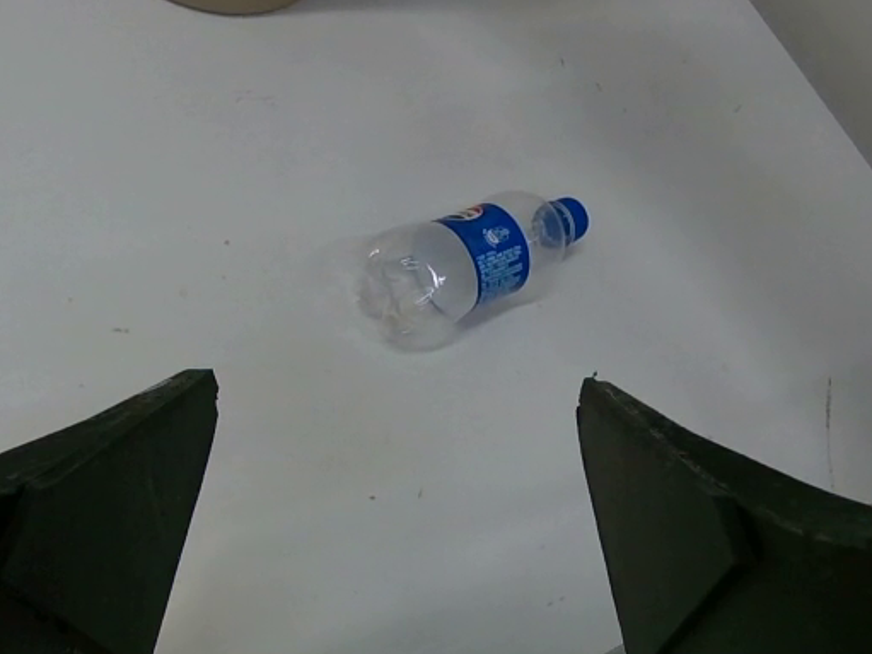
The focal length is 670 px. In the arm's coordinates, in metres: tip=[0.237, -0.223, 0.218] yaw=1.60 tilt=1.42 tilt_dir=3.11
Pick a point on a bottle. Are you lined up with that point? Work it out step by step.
Bottle: at (432, 272)
Going straight down, the gripper lands at: (265, 555)
Gap right in the picture ≈ 0.065 m
Gap up in the picture ≈ 0.141 m
Picture right, in the arm's axes = (cos(yaw), sin(yaw)) = (cos(1.60), sin(1.60)) = (-0.029, 1.000)
Picture up, in the arm's axes = (-sin(yaw), cos(yaw)) = (-1.000, -0.029)
Move = gap right × picture right + gap up × picture up = 0.065 × (-0.029, 1.000) + 0.141 × (-1.000, -0.029) = (-0.143, 0.061) m
Target = tip + move = (0.237, -0.223) + (-0.143, 0.061) = (0.094, -0.162) m
Distance to move = √((-0.143)² + 0.061²) = 0.155 m
Lined up (within 0.02 m)? 0.155 ≥ 0.02, so no
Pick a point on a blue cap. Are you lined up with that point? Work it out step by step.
Blue cap: at (574, 212)
Going straight down, the gripper lands at: (265, 555)
Gap right in the picture ≈ 0.165 m
Gap up in the picture ≈ 0.215 m
Picture right, in the arm's axes = (cos(yaw), sin(yaw)) = (cos(1.60), sin(1.60)) = (-0.029, 1.000)
Picture up, in the arm's axes = (-sin(yaw), cos(yaw)) = (-1.000, -0.029)
Move = gap right × picture right + gap up × picture up = 0.165 × (-0.029, 1.000) + 0.215 × (-1.000, -0.029) = (-0.220, 0.159) m
Target = tip + move = (0.237, -0.223) + (-0.220, 0.159) = (0.017, -0.064) m
Distance to move = √((-0.220)² + 0.159²) = 0.271 m
Lined up (within 0.02 m)? 0.271 ≥ 0.02, so no
